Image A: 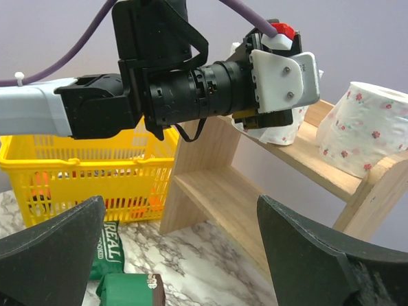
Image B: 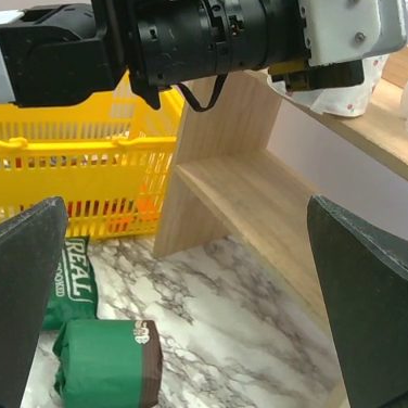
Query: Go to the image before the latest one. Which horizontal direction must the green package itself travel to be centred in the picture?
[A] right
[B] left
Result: [A] right
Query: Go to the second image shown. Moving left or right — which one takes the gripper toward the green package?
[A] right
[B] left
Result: [B] left
